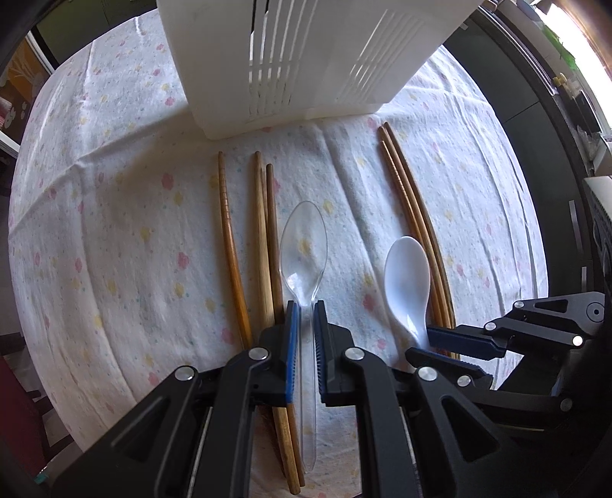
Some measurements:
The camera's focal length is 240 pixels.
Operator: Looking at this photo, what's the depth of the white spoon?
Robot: 14.3 cm.
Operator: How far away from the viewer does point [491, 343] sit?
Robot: I'd say 9.9 cm.
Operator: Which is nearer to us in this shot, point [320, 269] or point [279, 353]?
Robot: Point [279, 353] is the nearer one.
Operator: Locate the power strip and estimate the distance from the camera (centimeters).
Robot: This image doesn't seem to have a power strip in it.
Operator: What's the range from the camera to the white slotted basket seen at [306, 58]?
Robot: Approximately 8.1 cm.
